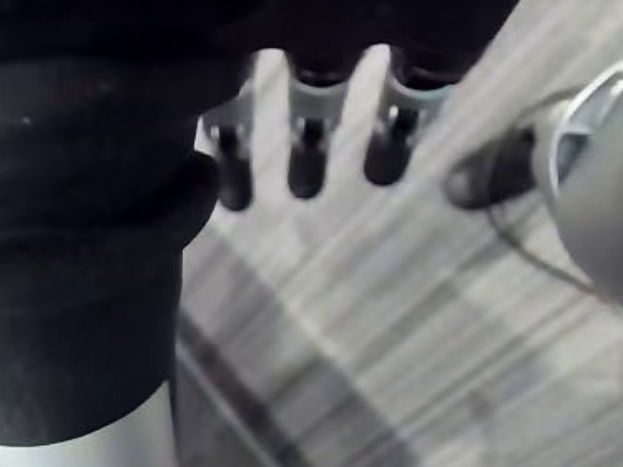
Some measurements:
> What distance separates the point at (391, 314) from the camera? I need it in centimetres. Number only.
64.3
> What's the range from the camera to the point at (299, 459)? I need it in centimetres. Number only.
73.1
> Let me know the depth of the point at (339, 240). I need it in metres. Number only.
0.648
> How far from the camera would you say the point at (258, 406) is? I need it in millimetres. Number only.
740
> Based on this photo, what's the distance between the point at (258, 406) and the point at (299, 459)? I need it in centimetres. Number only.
9.5
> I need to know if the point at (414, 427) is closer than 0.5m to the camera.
no
